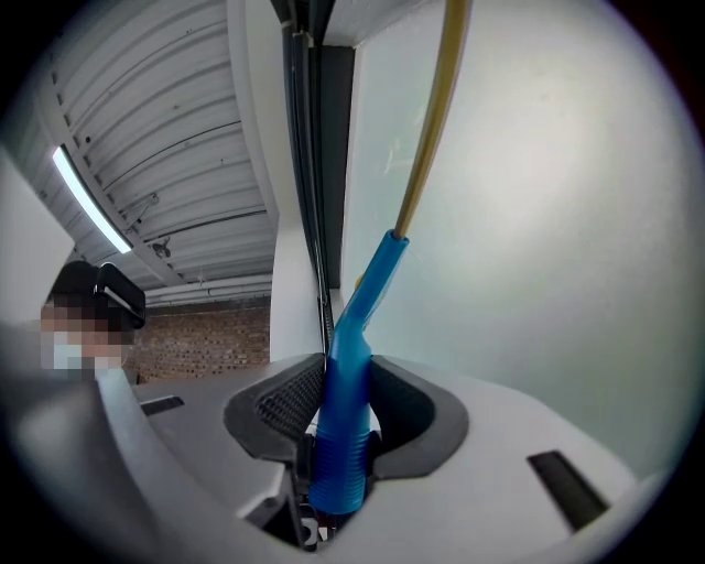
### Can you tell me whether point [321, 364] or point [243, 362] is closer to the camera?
point [321, 364]

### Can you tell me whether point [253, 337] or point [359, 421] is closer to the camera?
point [359, 421]

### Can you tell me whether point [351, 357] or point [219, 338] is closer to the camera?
point [351, 357]

